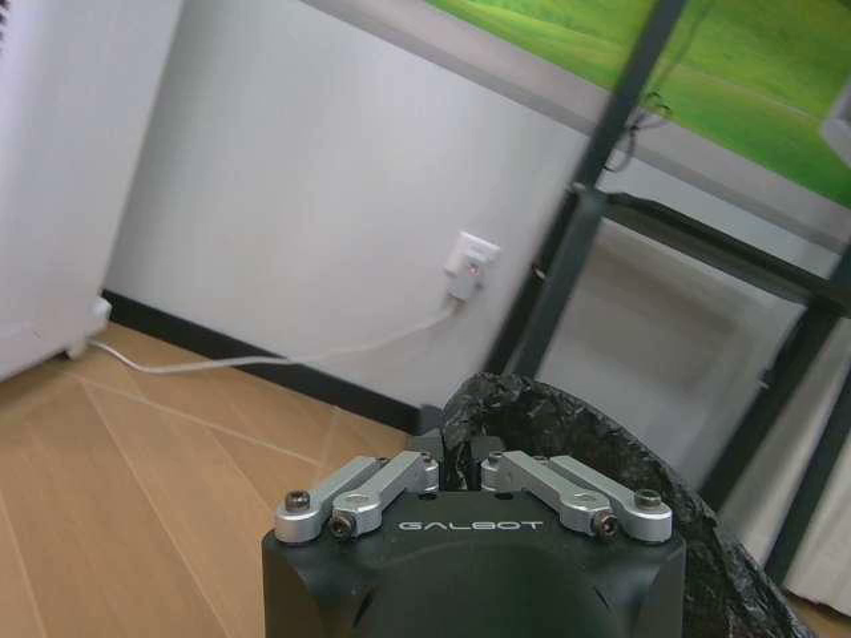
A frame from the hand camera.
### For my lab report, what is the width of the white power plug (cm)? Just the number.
7.8

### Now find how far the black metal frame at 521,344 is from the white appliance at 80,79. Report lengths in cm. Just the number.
64.5

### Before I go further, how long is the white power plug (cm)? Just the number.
12.2

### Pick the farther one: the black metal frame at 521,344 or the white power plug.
white power plug

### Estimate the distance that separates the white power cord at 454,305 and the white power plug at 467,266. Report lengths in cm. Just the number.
9.0

